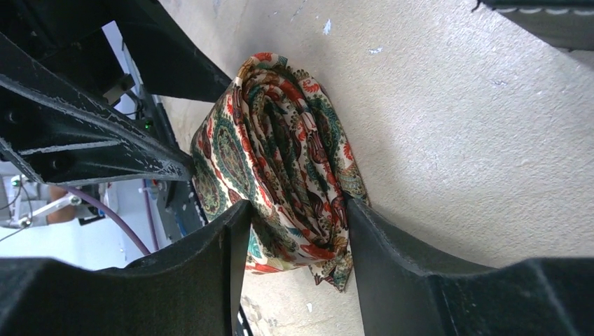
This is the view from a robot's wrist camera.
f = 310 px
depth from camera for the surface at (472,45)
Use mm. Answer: 105 mm
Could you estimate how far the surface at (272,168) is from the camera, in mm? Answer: 134 mm
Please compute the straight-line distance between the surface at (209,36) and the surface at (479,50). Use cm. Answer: 24.3 cm
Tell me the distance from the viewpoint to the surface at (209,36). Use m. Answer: 0.278 m
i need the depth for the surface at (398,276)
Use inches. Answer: 2.8 in
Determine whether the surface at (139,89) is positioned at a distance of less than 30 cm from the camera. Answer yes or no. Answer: no
